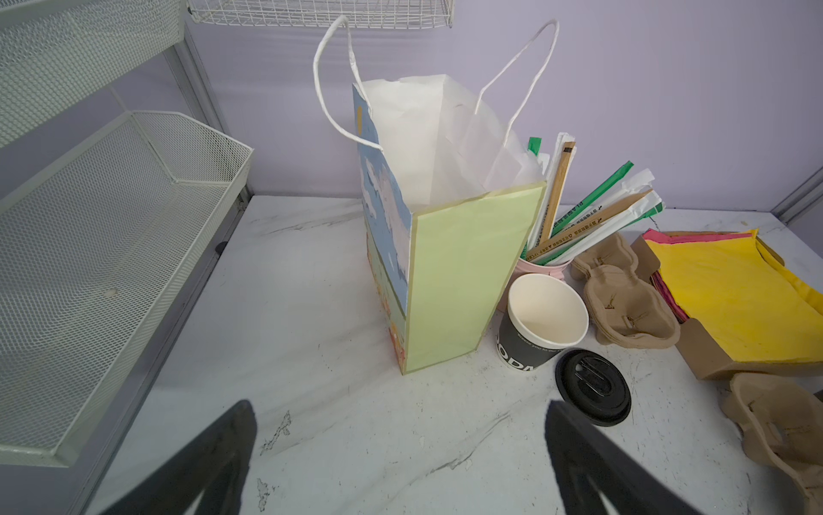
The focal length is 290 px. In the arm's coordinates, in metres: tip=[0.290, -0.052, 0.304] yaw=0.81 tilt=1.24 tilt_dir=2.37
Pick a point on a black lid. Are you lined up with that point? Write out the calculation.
Black lid: at (593, 387)
Spot straight below the gripper: (395, 513)
Gap right in the image ≈ 0.250 m
Gap up in the image ≈ 0.109 m
Image right, in the arm's axes = (cos(yaw), sin(yaw)) = (cos(0.81), sin(0.81)) = (0.689, 0.724)
Image up, in the arm's axes = (-sin(yaw), cos(yaw)) = (-0.724, 0.689)
Move = gap right × image right + gap up × image up = 0.250 × (0.689, 0.724) + 0.109 × (-0.724, 0.689) = (0.093, 0.256) m
Target = tip + move = (0.290, -0.052) + (0.093, 0.256) = (0.383, 0.204) m
Distance to move = √(0.093² + 0.256²) = 0.272 m
Lined up (within 0.02 m)? 0.272 ≥ 0.02, so no
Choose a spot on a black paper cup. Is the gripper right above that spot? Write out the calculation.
Black paper cup: at (544, 324)
Spot straight below the gripper: (395, 513)
Gap right in the image ≈ 0.189 m
Gap up in the image ≈ 0.167 m
Image right, in the arm's axes = (cos(yaw), sin(yaw)) = (cos(0.81), sin(0.81)) = (0.689, 0.724)
Image up, in the arm's axes = (-sin(yaw), cos(yaw)) = (-0.724, 0.689)
Move = gap right × image right + gap up × image up = 0.189 × (0.689, 0.724) + 0.167 × (-0.724, 0.689) = (0.009, 0.252) m
Target = tip + move = (0.290, -0.052) + (0.009, 0.252) = (0.299, 0.200) m
Distance to move = √(0.009² + 0.252²) = 0.252 m
Lined up (within 0.02 m)? 0.252 ≥ 0.02, so no
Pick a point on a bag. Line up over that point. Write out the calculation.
Bag: at (452, 181)
Spot straight below the gripper: (395, 513)
Gap right in the image ≈ 0.070 m
Gap up in the image ≈ 0.290 m
Image right, in the arm's axes = (cos(yaw), sin(yaw)) = (cos(0.81), sin(0.81)) = (0.689, 0.724)
Image up, in the arm's axes = (-sin(yaw), cos(yaw)) = (-0.724, 0.689)
Move = gap right × image right + gap up × image up = 0.070 × (0.689, 0.724) + 0.290 × (-0.724, 0.689) = (-0.162, 0.250) m
Target = tip + move = (0.290, -0.052) + (-0.162, 0.250) = (0.128, 0.198) m
Distance to move = √((-0.162)² + 0.250²) = 0.298 m
Lined up to begin with (within 0.02 m)? 0.298 ≥ 0.02, so no
